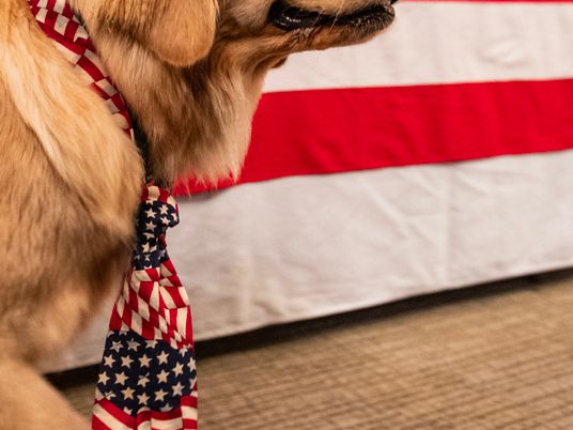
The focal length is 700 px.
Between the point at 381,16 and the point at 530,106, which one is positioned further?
the point at 530,106

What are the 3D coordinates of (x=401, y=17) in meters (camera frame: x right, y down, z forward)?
(0.29, -0.50, 1.78)

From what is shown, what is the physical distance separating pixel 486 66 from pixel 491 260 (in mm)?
577

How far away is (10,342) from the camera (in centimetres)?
84

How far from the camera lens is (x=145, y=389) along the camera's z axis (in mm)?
1023

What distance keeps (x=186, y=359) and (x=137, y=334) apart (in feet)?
0.27

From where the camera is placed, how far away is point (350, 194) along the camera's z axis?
1850mm

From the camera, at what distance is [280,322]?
184 centimetres

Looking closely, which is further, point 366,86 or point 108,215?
point 366,86

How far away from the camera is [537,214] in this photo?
220 cm

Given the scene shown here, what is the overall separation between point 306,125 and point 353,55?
214mm

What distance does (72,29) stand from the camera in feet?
2.86

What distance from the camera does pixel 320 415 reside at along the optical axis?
1505 millimetres

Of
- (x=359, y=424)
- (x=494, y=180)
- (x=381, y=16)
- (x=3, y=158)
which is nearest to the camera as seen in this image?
(x=3, y=158)

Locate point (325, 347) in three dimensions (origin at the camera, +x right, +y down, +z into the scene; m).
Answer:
(0.10, 0.34, 1.85)

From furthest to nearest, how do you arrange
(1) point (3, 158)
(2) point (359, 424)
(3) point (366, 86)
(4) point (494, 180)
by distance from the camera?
1. (4) point (494, 180)
2. (3) point (366, 86)
3. (2) point (359, 424)
4. (1) point (3, 158)

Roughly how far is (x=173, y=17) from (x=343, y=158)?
3.14 ft

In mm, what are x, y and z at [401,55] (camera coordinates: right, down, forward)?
(296, -414, 1817)

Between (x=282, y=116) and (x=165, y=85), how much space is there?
76 centimetres

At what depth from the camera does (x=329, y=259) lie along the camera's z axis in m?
1.87

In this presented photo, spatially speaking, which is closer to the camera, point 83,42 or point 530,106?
point 83,42

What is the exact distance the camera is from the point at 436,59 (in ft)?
6.17

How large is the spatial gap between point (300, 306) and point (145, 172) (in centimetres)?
95
